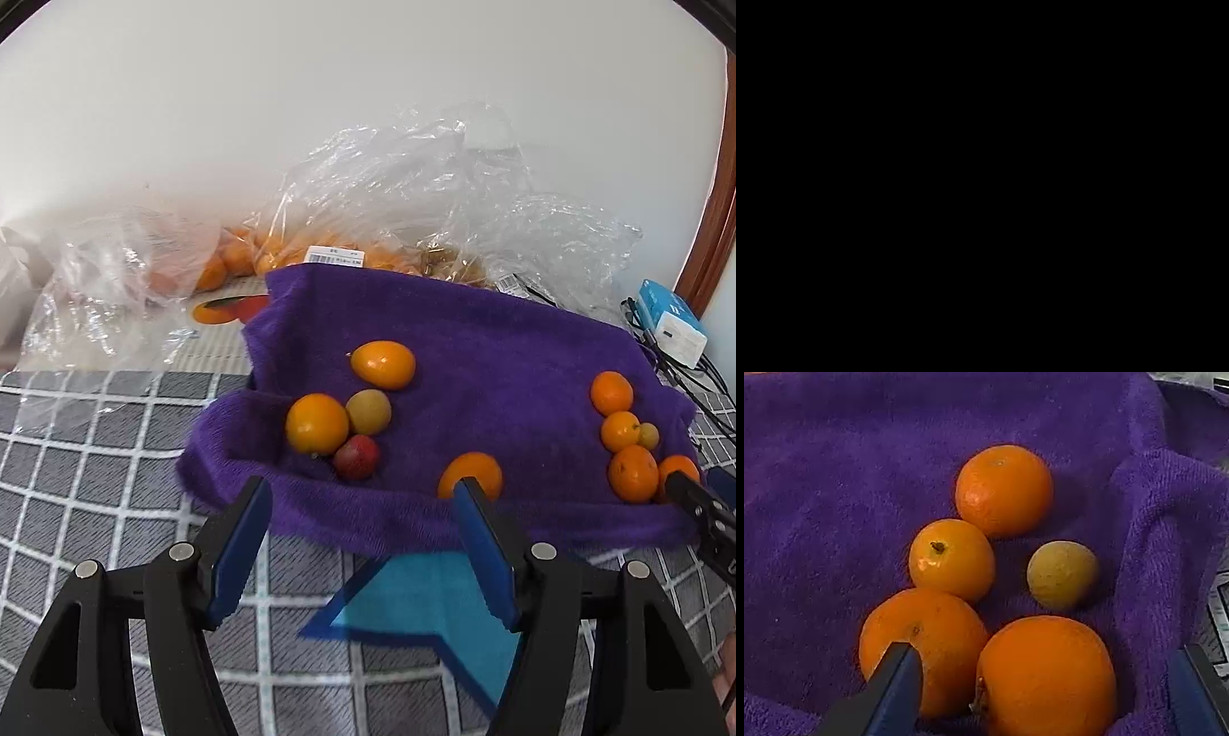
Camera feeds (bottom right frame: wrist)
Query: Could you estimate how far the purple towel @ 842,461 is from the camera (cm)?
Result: It's roughly 25.0 centimeters from the lens.
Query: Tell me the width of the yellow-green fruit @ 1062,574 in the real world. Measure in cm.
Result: Approximately 2.6 centimeters.
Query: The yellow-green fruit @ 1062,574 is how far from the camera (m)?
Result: I'd estimate 0.167 meters.
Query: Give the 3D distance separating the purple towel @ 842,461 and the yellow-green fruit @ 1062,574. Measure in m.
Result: Somewhere around 0.150 meters.
